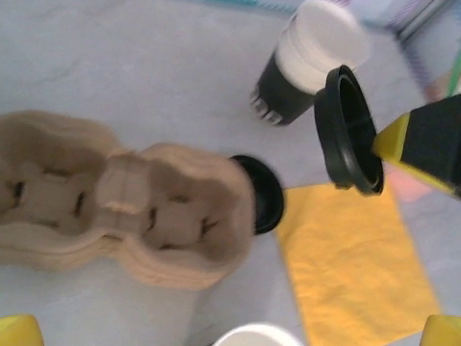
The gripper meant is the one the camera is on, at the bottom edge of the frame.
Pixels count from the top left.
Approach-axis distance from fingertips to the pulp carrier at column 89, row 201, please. 188 millimeters
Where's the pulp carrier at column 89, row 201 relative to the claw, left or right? left
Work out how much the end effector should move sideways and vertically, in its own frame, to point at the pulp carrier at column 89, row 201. left by 106 millimeters / down by 60 millimeters
